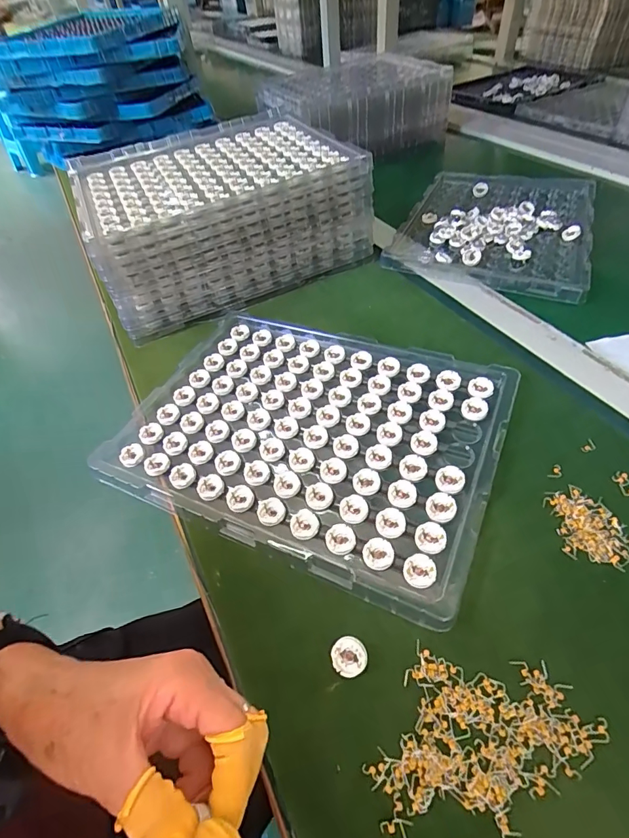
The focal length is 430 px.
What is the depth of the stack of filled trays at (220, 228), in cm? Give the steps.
Edge pixels: (86, 254), (373, 184)
True size ≈ 41.6 cm
Size in pixels = √((373 − 86)² + (254 − 184)²) = 295 px
Distance = focal length × true size ÷ size in pixels = 430 × 41.6 ÷ 295 = 60.6 cm
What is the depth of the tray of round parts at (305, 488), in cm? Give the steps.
Edge pixels: (89, 456), (473, 560)
True size ≈ 38.5 cm
Size in pixels = √((473 − 89)² + (560 − 456)²) = 398 px
Distance = focal length × true size ÷ size in pixels = 430 × 38.5 ÷ 398 = 41.6 cm
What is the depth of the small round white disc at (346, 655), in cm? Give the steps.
Edge pixels: (349, 636), (349, 679)
True size ≈ 2.9 cm
Size in pixels = 679 − 636 = 43 px
Distance = focal length × true size ÷ size in pixels = 430 × 2.9 ÷ 43 = 29.0 cm
